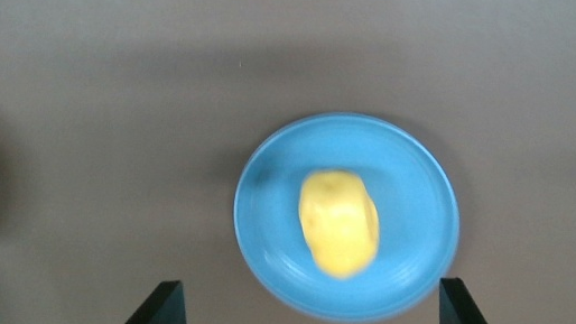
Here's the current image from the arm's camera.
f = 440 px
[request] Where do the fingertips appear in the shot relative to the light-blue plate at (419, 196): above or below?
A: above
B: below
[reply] B
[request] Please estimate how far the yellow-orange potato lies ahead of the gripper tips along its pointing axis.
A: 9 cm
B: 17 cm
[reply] B
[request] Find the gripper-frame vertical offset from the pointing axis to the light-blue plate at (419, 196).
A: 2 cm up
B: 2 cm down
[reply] B
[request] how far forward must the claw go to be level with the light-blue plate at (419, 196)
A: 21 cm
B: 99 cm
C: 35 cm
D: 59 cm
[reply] A
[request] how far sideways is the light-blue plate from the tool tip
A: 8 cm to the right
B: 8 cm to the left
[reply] A
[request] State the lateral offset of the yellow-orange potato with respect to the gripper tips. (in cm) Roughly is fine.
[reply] 1 cm to the right.
